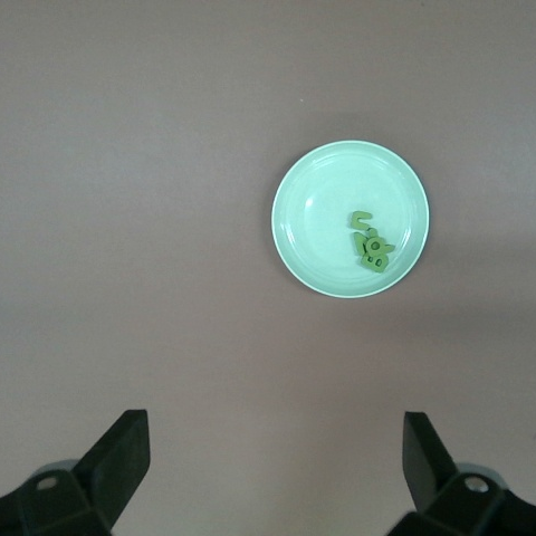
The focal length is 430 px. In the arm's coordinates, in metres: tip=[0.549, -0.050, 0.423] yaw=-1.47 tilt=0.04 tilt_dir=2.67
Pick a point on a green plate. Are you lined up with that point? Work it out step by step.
Green plate: pixel (345, 178)
Spot straight below the gripper: (301, 283)
Error right in the picture ≈ 0.060 m
Error up in the picture ≈ 0.135 m
Picture right, in the arm's axes = (cos(yaw), sin(yaw)) = (cos(-1.47), sin(-1.47)) = (0.101, -0.995)
Picture up, in the arm's axes = (-sin(yaw), cos(yaw)) = (0.995, 0.101)
Move = error right × picture right + error up × picture up = 0.060 × (0.101, -0.995) + 0.135 × (0.995, 0.101) = (0.140, -0.046) m
Goal = tip + move = (0.549, -0.050) + (0.140, -0.046) = (0.689, -0.096) m
Length of the move = √(0.140² + (-0.046)²) = 0.147 m
Lined up (within 0.02 m)? 0.147 ≥ 0.02, so no
